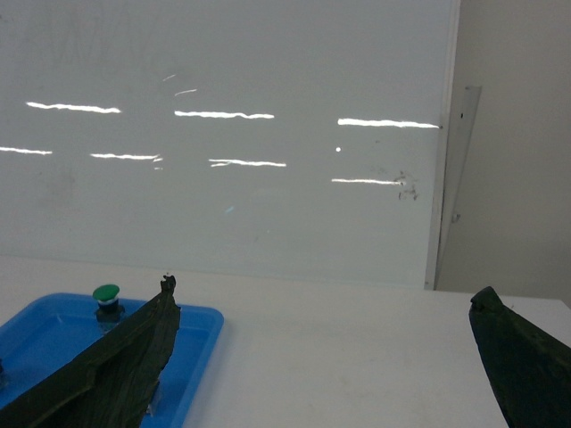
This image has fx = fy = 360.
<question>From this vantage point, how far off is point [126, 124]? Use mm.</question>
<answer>754</answer>
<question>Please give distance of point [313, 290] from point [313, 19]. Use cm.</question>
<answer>53.3</answer>
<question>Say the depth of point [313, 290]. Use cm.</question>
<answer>70.7</answer>
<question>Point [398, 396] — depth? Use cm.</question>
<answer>49.0</answer>
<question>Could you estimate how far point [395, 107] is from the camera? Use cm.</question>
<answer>70.1</answer>
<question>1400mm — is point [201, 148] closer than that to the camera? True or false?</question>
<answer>true</answer>
